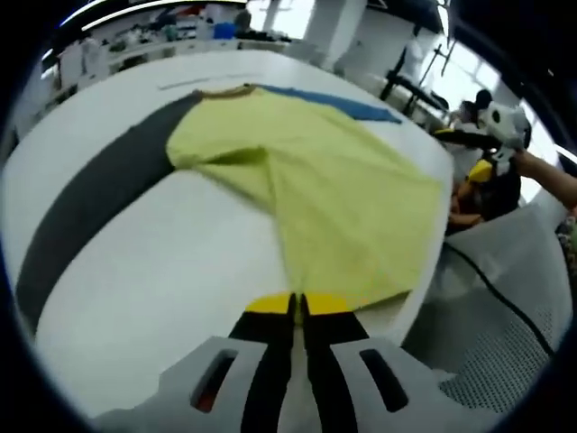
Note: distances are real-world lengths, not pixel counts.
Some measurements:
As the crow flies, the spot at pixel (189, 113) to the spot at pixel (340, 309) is 301mm.
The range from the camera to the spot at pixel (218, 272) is 120mm.
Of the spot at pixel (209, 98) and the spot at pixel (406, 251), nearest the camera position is the spot at pixel (406, 251).
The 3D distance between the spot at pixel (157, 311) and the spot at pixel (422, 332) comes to 216mm.
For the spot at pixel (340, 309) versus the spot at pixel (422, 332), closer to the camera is the spot at pixel (340, 309).
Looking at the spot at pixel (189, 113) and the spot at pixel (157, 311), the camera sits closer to the spot at pixel (157, 311).
